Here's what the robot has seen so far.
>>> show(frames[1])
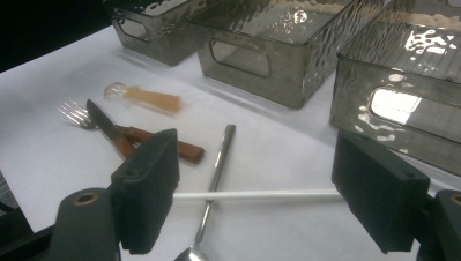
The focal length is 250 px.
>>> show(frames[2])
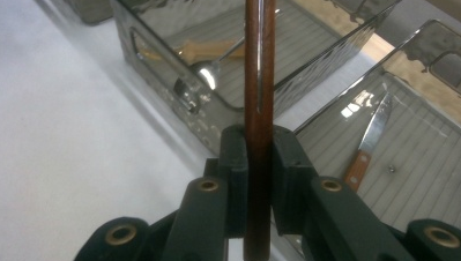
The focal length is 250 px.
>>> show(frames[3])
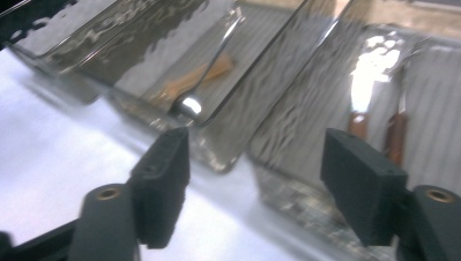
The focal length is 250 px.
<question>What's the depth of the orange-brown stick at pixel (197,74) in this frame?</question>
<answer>Around 28.5 centimeters.</answer>
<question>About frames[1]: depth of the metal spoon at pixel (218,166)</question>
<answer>Around 23.0 centimeters.</answer>
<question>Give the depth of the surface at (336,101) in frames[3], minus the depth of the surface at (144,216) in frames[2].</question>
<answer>6.3 centimeters.</answer>
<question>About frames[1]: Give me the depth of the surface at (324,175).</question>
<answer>Around 21.1 centimeters.</answer>
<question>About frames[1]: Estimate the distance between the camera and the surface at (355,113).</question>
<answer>Around 21.8 centimeters.</answer>
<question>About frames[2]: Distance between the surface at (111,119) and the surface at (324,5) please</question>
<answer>Around 30.5 centimeters.</answer>
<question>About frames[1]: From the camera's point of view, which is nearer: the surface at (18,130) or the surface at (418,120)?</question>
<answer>The surface at (418,120).</answer>
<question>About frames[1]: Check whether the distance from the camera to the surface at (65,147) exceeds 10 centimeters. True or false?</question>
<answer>True.</answer>
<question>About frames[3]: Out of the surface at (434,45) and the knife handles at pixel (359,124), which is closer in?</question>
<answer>The knife handles at pixel (359,124).</answer>
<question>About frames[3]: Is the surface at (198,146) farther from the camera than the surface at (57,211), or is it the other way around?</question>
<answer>The surface at (57,211).</answer>
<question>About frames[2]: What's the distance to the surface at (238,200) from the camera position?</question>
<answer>Around 6.8 centimeters.</answer>
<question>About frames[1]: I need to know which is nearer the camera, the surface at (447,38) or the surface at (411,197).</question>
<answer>The surface at (411,197).</answer>
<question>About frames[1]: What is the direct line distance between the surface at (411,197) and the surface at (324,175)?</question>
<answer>Around 15.1 centimeters.</answer>
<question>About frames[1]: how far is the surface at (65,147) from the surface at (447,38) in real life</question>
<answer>Around 49.9 centimeters.</answer>
